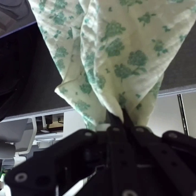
[request] Seen from the camera, which is farther off, point column 31, row 174 or the towel at pixel column 123, row 54?
[reply] towel at pixel column 123, row 54
[request] quick q: point column 8, row 134 farther from cam than point column 174, row 157?
[reply] Yes.
[request] What's the distance to point column 36, row 86 from the camera position? (Unit: meters)
[reply] 0.645
